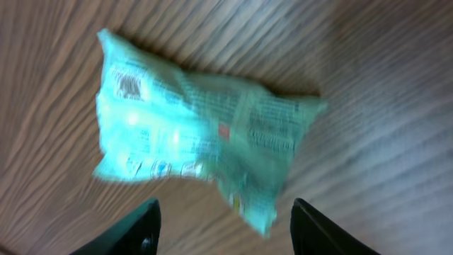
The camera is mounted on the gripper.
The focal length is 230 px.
Is the teal packet @ (198, 134) inside 28 mm of the manipulator's finger tips? (Y/N)
N.
